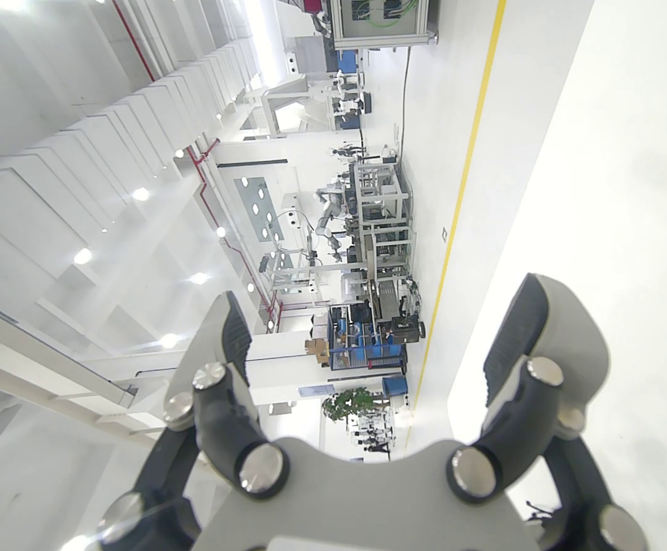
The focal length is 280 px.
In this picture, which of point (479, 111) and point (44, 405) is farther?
point (44, 405)

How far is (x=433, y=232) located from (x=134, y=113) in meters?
10.356

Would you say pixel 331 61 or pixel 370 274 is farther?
pixel 331 61

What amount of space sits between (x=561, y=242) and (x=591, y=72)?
159mm

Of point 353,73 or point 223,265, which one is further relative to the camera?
point 223,265

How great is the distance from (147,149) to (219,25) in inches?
229.65

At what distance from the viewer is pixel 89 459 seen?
25.292ft

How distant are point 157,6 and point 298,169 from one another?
258.49 inches

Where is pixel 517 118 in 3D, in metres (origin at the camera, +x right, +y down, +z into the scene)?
(0.981, -0.835, 1.337)

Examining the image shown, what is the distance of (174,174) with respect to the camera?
12659mm

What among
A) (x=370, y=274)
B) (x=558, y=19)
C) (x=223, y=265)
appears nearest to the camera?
(x=558, y=19)

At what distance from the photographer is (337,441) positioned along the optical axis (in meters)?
10.184

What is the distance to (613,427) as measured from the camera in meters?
0.229

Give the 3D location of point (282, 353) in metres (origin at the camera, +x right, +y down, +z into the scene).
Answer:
(-1.216, 1.960, 7.281)

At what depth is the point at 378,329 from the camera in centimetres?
483.1

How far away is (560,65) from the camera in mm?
1025

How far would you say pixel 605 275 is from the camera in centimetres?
22.6

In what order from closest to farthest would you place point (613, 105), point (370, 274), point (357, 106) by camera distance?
1. point (613, 105)
2. point (370, 274)
3. point (357, 106)

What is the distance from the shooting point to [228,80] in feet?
40.878

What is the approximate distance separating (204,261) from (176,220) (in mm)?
2021

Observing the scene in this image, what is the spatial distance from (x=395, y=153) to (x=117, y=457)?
33.474 ft

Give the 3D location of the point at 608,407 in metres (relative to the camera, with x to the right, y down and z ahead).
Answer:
(0.264, 0.126, 0.233)

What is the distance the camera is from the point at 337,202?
438.7 centimetres
